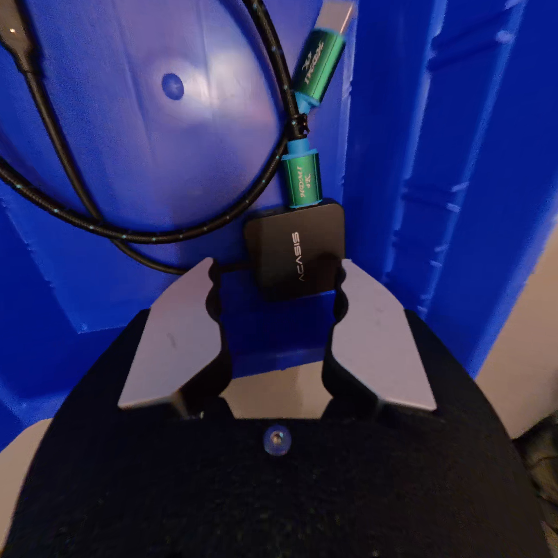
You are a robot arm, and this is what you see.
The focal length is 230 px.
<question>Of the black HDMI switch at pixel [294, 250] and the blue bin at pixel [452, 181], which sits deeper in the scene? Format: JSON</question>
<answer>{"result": "black HDMI switch"}</answer>
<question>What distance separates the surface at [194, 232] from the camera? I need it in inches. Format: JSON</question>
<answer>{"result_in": 5.3}</answer>
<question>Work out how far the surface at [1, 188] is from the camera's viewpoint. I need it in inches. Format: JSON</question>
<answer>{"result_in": 4.5}</answer>
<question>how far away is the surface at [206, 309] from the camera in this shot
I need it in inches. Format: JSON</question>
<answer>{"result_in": 3.5}</answer>
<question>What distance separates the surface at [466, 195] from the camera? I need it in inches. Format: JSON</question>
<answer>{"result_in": 3.3}</answer>
